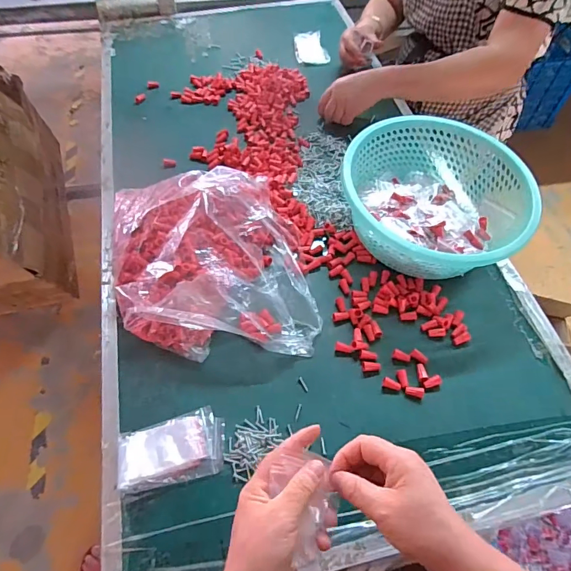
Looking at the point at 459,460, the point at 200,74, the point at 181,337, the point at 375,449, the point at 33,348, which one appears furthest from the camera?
the point at 33,348

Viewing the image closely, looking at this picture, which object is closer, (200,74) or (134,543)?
(134,543)

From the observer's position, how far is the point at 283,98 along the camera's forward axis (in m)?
0.871

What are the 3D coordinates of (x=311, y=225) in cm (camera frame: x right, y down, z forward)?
(4.2, -9.6, 67.9)

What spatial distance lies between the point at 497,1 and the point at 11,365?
5.168ft

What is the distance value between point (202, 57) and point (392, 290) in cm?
71.7

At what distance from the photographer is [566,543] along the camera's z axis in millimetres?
1068

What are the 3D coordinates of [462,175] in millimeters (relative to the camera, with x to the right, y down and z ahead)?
(293, -182, 708)

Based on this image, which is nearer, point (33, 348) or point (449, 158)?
point (449, 158)

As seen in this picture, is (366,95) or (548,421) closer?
(548,421)

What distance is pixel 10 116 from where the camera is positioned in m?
1.212

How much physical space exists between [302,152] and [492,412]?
525 mm

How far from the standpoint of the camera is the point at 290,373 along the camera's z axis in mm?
557

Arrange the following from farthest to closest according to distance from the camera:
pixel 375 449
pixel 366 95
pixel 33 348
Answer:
pixel 33 348
pixel 366 95
pixel 375 449

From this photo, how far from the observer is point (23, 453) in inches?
47.82

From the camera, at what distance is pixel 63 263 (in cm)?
136.5

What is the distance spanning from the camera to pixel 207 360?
1.850ft

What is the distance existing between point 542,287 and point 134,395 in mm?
1570

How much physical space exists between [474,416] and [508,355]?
0.104m

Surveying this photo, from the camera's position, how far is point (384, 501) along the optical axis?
0.342 metres

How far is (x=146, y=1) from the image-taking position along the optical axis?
43.54 inches

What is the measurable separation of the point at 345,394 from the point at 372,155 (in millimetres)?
377

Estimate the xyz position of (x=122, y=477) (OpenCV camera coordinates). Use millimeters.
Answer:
(-182, 215, 478)
